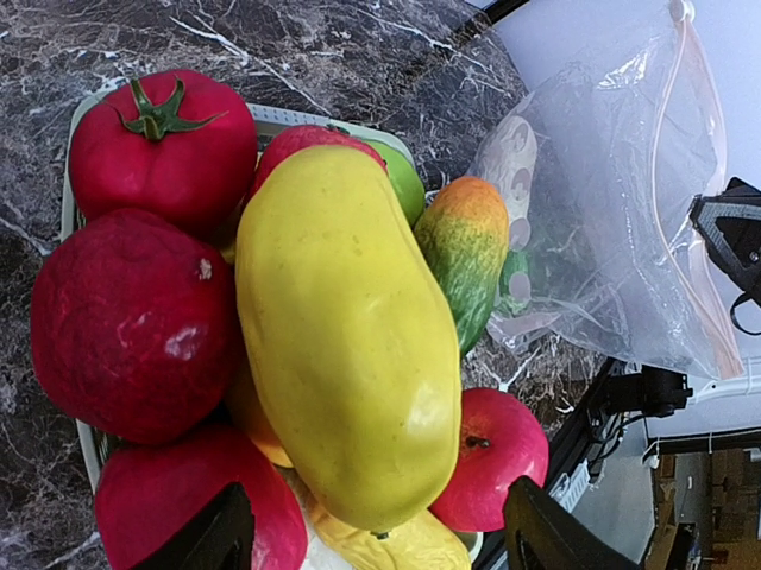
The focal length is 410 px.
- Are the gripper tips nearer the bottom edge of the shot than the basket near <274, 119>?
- Yes.
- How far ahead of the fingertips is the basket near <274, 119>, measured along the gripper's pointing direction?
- 16.2 cm or so.
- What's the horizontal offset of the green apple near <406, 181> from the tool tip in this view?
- Around 1.7 cm to the right.
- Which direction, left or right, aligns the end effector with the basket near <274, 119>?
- Going by the photo, left.
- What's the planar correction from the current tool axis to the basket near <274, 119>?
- It's 5.6 cm to the left and 8.7 cm up in the gripper's frame.
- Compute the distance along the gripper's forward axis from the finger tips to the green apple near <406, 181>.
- About 17.6 cm, forward only.
